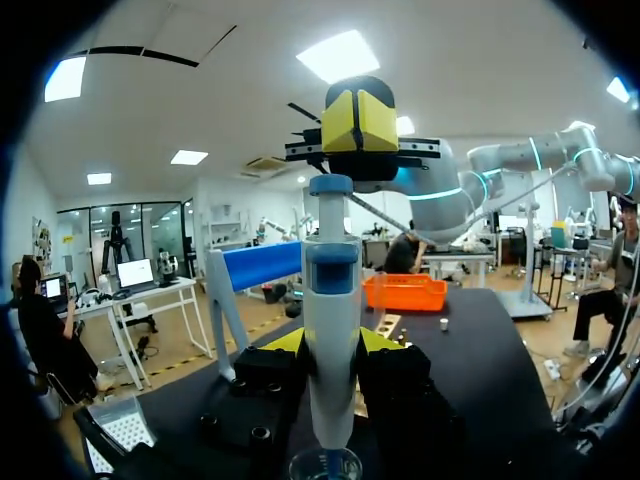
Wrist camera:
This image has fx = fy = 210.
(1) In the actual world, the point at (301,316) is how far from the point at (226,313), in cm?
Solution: 44.0 cm.
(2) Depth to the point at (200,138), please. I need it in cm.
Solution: 243.7 cm.
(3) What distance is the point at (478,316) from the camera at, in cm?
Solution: 51.4 cm.
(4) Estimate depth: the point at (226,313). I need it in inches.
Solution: 11.3 in.
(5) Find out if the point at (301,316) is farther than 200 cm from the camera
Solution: No.
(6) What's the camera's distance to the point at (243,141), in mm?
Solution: 2893 mm.
